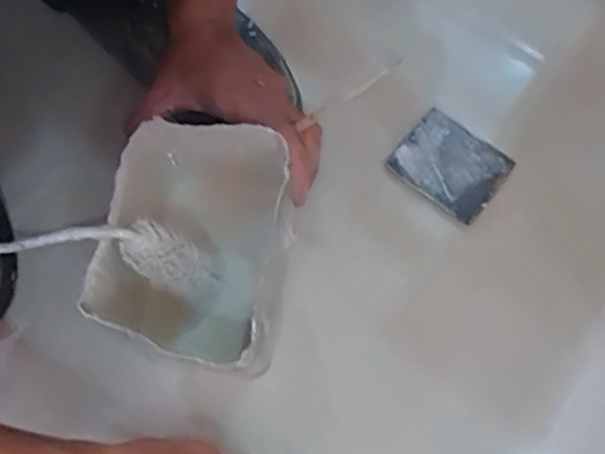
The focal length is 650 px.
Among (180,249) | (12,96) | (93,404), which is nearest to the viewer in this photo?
(180,249)

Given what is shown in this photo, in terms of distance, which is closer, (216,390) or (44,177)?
(216,390)

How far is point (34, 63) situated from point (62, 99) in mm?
39

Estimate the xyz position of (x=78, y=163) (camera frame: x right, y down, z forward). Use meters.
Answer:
(-0.207, -0.059, 0.597)

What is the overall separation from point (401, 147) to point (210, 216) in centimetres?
17.5

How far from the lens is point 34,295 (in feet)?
1.770

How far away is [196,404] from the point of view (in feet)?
1.691

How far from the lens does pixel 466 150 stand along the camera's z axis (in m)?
0.559

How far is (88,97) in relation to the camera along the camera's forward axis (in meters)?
0.604

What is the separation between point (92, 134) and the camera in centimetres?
60.5

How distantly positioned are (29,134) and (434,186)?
1.197 feet

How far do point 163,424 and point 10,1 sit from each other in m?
0.398

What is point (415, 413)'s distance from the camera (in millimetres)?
554

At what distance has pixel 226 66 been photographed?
0.474 meters

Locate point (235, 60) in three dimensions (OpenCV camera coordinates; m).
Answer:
(-0.050, -0.124, 0.482)

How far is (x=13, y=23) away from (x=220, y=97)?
0.835ft

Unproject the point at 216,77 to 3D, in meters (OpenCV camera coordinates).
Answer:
(-0.062, -0.108, 0.466)

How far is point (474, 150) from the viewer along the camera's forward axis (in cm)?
55.9

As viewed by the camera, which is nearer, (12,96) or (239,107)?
(239,107)

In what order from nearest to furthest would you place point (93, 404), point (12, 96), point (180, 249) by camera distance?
point (180, 249) < point (93, 404) < point (12, 96)

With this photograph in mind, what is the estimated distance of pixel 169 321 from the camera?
50.9 centimetres

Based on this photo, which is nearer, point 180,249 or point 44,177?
point 180,249

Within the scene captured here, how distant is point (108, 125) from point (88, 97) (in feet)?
0.102
